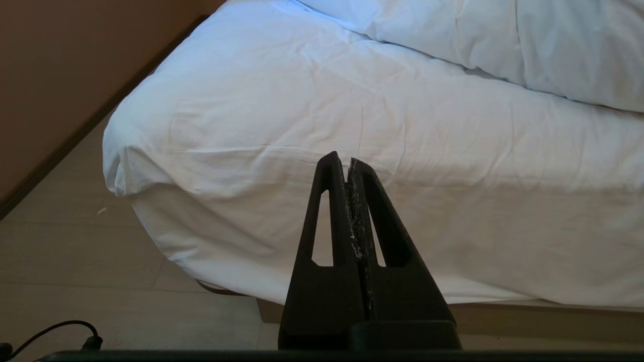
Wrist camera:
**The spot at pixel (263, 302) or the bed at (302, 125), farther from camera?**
spot at pixel (263, 302)

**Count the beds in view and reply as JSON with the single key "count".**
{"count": 1}

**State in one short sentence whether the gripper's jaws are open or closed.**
The gripper's jaws are closed, or very nearly so.

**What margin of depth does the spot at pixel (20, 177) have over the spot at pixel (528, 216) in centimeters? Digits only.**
65.2

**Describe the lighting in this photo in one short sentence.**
The lighting is soft and rather dim, with a bluish brightness near the top of the bed.

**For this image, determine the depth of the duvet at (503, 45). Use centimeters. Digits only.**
45.6

